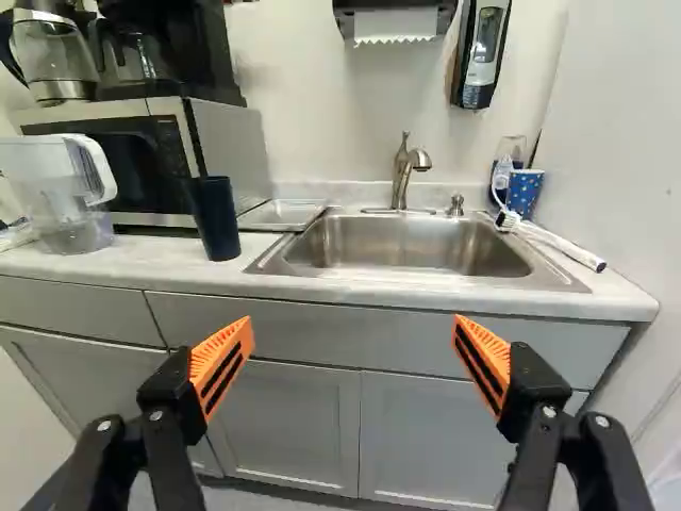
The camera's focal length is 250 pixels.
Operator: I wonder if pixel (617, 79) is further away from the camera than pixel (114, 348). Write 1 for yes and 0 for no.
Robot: 0
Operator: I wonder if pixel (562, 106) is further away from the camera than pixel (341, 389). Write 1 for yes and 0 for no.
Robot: 1
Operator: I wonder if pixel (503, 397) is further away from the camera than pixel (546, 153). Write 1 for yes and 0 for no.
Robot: 0
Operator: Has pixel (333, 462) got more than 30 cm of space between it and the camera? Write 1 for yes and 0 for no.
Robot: 1
